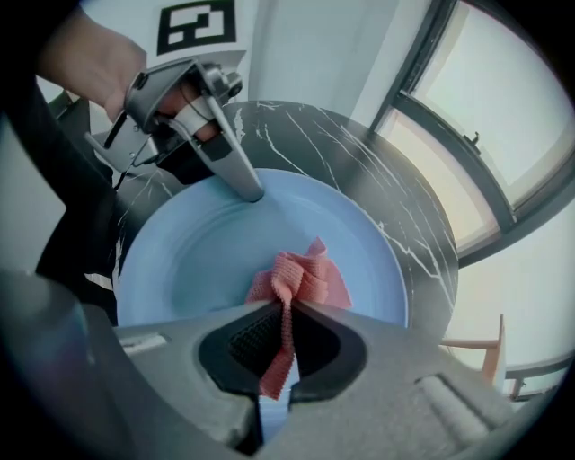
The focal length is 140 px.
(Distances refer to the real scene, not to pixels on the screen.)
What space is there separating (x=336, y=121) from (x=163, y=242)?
546 millimetres

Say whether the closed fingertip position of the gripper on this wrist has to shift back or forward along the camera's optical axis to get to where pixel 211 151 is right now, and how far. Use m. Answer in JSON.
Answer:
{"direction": "back", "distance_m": 0.019}

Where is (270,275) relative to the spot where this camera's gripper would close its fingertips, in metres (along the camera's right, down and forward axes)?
(-0.008, -0.013, 0.010)

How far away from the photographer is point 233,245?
0.414ft

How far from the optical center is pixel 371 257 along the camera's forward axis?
5.03 inches

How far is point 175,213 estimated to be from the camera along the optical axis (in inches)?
4.19

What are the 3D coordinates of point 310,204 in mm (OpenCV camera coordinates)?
(25, -29, 149)

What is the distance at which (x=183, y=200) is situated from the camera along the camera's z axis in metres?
0.109

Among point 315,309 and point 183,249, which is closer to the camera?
point 315,309

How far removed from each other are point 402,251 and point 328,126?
0.378 m

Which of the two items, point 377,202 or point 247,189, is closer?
point 247,189

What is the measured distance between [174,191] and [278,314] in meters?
0.193

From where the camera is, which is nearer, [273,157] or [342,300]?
[342,300]

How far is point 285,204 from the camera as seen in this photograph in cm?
14.9

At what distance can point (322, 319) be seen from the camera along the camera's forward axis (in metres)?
0.070

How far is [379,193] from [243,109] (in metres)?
0.437

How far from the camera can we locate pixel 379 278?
0.119 m

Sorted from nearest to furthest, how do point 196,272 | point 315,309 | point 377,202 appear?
point 315,309 → point 196,272 → point 377,202

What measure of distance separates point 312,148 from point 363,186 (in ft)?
0.404

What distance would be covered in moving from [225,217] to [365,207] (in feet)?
0.624

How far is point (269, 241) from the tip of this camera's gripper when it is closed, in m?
0.052

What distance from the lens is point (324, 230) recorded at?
14.3 cm

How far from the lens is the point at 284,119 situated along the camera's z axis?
302 millimetres

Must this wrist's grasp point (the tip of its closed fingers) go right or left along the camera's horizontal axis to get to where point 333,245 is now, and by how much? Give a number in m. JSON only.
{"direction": "right", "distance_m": 0.055}

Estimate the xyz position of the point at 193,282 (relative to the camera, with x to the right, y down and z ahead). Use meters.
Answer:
(-0.085, 0.047, 0.104)

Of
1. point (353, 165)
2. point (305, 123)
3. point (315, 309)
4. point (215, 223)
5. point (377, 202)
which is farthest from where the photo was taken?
point (305, 123)

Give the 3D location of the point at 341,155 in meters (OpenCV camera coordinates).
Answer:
(0.112, -0.155, 0.250)
